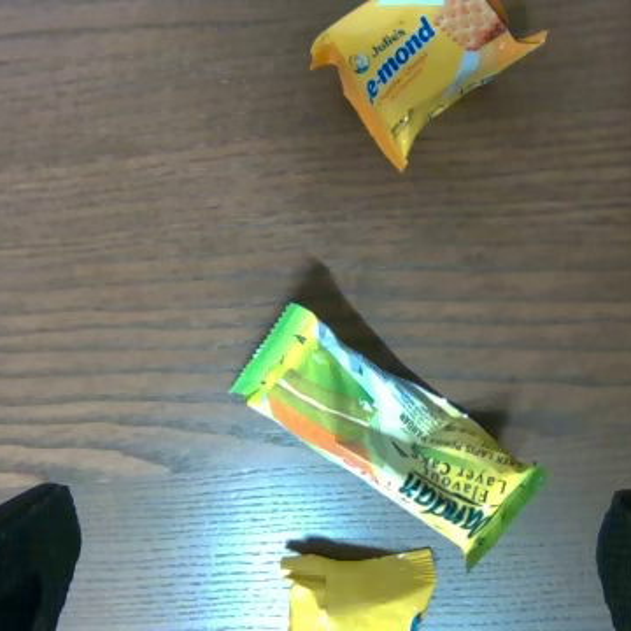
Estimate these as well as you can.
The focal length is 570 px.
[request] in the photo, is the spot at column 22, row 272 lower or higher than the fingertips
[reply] higher
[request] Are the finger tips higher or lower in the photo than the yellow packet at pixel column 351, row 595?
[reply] higher
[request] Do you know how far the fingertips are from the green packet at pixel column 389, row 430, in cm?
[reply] roughly 13.3 centimeters
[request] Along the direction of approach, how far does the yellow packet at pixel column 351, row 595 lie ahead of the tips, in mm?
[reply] roughly 85 millimeters
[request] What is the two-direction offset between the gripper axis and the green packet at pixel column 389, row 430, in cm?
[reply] right: 2.2 centimeters, then down: 6.8 centimeters
